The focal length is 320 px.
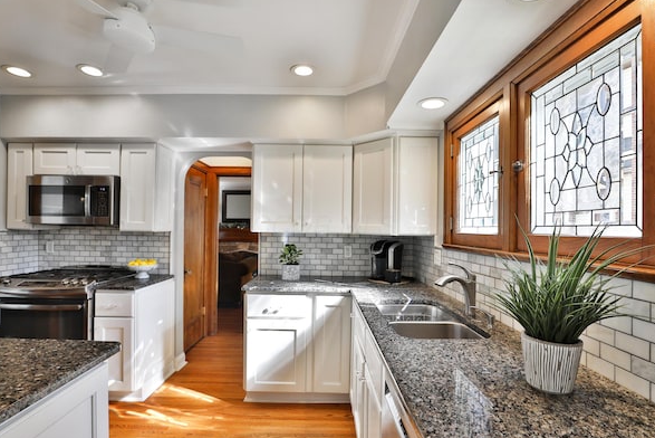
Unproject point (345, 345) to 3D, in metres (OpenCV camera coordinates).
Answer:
(0.14, 0.97, 2.42)

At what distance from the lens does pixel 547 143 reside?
4.57 ft

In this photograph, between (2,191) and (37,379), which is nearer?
(37,379)

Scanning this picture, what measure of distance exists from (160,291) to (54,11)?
204 centimetres

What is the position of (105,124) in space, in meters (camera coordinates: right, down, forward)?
(-1.87, -0.79, 2.67)

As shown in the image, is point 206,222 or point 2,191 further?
point 206,222

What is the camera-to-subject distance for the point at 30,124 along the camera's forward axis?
2676mm

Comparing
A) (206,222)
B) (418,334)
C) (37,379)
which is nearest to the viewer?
(37,379)

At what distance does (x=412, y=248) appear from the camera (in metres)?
3.10

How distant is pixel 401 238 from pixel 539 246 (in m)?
1.78

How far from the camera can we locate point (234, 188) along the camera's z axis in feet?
18.0

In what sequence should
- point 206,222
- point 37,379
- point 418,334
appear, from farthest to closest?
point 206,222 > point 418,334 > point 37,379

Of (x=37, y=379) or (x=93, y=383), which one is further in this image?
(x=93, y=383)

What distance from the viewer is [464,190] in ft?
7.27

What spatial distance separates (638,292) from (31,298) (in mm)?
3385

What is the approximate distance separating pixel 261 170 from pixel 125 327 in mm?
1631

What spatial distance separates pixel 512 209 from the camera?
61.7 inches

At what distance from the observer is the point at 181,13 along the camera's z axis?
176cm

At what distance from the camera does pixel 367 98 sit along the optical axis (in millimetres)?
2522

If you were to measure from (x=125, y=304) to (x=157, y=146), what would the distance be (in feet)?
4.40

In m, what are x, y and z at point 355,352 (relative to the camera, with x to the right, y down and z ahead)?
(0.19, 0.89, 2.10)

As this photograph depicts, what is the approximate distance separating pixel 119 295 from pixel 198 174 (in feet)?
5.39

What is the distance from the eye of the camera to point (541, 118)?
143 centimetres
